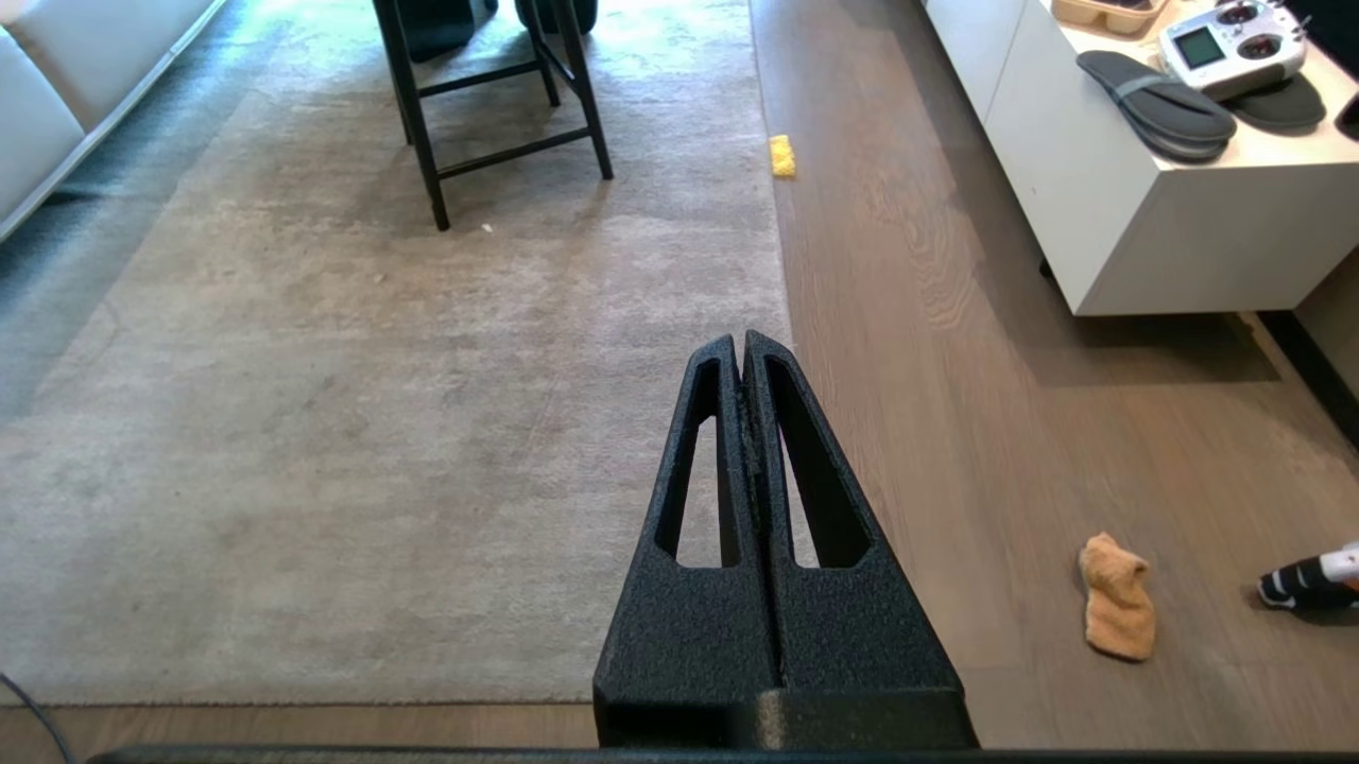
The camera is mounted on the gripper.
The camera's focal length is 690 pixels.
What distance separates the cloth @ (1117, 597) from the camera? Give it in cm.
approximately 94.4 centimetres
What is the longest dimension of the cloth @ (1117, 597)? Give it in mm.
approximately 169 millimetres
